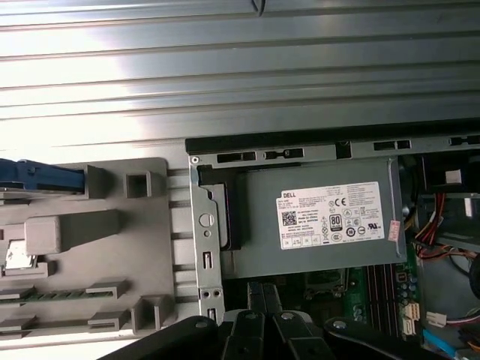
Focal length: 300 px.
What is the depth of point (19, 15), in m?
0.376
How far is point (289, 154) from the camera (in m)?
0.210
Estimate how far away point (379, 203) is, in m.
0.220
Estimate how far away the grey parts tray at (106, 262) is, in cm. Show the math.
True size ≈ 19.7 cm
Edge pixels: (79, 164), (87, 331)
Apparent size = sqrt((87 - 79)^2 + (331 - 164)^2) = 167 px
Distance = focal length * true size / apparent size = 300 * 19.7 / 167 = 35.4 cm
